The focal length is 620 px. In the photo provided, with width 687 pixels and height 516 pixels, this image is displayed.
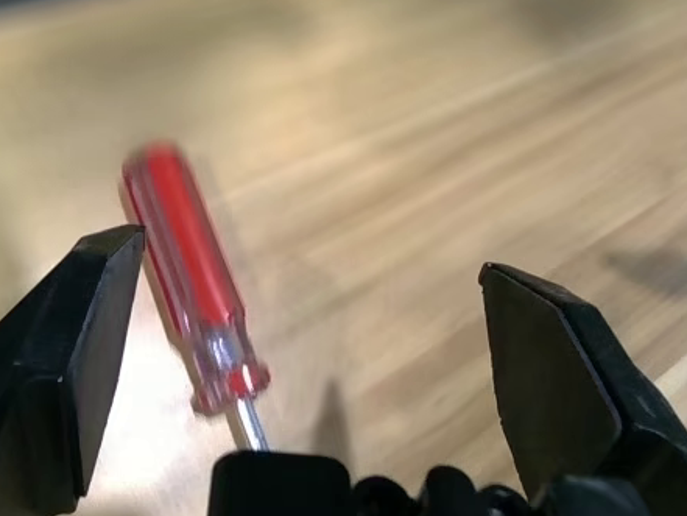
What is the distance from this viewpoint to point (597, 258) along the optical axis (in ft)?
0.826

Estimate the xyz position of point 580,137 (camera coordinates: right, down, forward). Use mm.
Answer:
(100, -52, 272)

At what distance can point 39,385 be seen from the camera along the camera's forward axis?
0.239 feet

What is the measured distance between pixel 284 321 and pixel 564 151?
0.144 metres

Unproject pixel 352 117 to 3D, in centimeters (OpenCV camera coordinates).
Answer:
(0.3, -5.5, 23.9)

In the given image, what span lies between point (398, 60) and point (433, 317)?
0.109 meters

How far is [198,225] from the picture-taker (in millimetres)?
189

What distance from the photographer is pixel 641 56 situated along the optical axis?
0.302 metres

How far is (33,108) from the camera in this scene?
0.202 m

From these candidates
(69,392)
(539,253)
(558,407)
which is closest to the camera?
(69,392)

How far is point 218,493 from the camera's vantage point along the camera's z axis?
0.061 metres

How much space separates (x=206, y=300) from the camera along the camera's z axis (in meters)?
0.182

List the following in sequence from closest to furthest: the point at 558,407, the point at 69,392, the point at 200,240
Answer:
the point at 69,392 → the point at 558,407 → the point at 200,240

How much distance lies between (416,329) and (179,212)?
9.1 centimetres

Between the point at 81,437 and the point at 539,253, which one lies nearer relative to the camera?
the point at 81,437

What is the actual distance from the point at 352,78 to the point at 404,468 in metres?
0.147

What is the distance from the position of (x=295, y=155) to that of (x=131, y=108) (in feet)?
0.202

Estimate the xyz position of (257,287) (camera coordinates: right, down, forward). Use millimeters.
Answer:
(-29, 10, 205)

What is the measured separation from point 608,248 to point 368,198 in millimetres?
101

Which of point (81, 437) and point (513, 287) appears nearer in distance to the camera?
point (81, 437)

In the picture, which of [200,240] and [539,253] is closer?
[200,240]

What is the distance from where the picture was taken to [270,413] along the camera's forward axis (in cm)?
19.2

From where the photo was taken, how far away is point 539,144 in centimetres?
26.3
